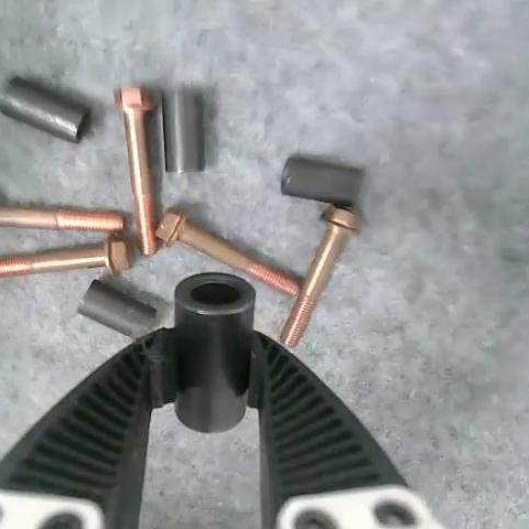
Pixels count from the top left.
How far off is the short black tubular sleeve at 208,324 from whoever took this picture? 11.6 cm.
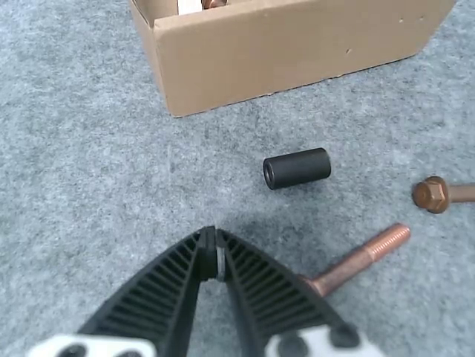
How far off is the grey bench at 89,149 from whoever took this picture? 19.9 cm.
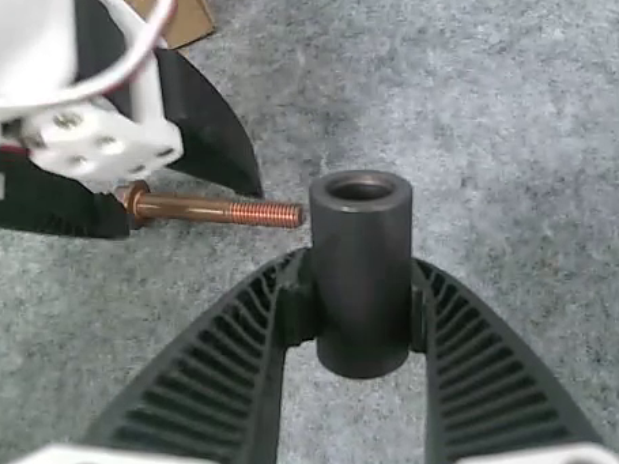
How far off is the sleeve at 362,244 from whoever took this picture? 11.6 cm.
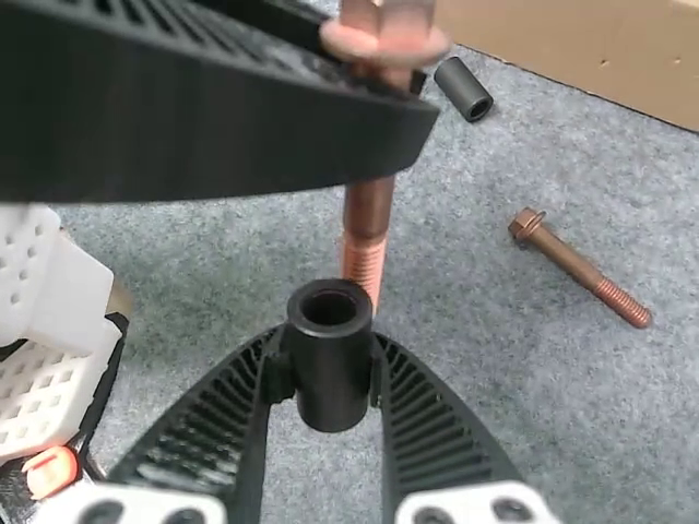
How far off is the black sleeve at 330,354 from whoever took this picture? 10.6 cm.
